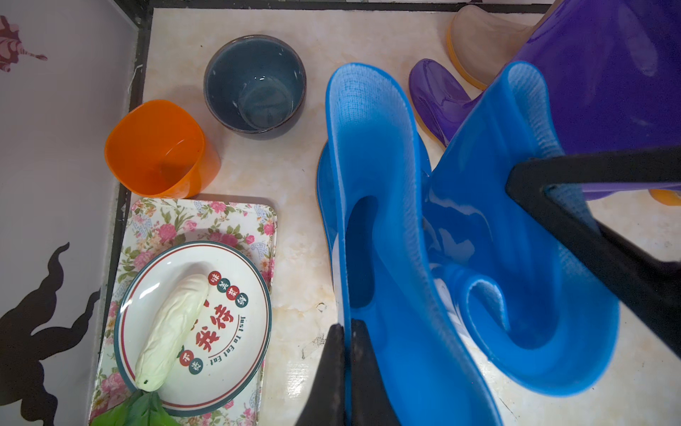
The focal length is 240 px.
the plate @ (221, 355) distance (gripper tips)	31.6 centimetres
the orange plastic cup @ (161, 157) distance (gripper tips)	40.5 centimetres
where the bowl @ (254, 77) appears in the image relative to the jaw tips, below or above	above
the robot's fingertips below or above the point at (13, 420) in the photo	above
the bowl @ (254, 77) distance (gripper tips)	39.1 centimetres
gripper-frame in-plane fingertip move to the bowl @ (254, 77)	left 13.9 centimetres; up 8.5 centimetres
